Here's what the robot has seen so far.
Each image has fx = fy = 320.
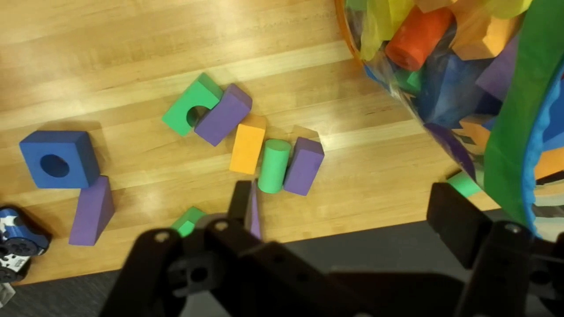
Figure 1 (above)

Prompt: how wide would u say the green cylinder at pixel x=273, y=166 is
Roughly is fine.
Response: around 4 cm

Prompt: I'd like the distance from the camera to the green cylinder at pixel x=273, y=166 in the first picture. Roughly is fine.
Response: around 46 cm

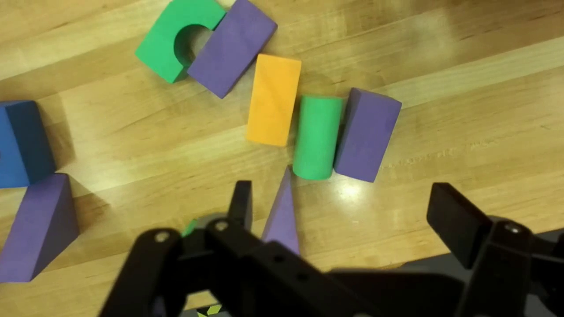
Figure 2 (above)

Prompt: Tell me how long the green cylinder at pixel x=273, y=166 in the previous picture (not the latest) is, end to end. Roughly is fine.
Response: around 8 cm

